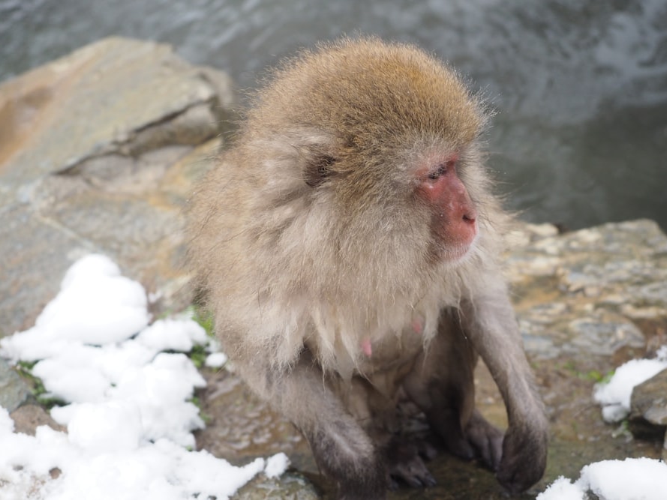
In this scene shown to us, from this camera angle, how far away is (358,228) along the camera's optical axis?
90.7 inches

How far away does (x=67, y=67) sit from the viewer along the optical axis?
7.17 metres

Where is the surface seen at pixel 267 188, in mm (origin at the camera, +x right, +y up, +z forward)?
(-205, 191, 2378)

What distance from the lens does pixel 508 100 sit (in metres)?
7.26

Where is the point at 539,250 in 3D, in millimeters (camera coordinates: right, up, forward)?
(1227, 0, 4547)

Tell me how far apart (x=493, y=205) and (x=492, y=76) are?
194 inches

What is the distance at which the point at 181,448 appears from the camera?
303cm

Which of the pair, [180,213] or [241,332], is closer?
[241,332]

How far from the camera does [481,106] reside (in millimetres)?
2587

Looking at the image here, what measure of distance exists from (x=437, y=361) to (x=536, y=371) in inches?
31.2

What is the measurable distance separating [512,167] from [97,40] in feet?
17.7

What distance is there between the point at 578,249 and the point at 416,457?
1.97m

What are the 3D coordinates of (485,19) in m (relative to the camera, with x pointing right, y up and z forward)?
(1.58, 2.41, 7.99)

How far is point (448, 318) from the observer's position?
3007 mm

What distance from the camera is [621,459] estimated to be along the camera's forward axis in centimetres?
288

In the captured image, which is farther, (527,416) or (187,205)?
(187,205)

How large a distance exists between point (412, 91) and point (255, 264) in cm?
74

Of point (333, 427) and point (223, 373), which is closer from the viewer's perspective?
point (333, 427)

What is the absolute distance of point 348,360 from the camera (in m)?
2.75

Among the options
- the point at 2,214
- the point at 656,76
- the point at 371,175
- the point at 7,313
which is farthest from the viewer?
the point at 656,76

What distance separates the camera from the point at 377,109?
2263 millimetres

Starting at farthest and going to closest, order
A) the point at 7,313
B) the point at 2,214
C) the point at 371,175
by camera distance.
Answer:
the point at 2,214
the point at 7,313
the point at 371,175

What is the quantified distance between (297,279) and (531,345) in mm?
1786
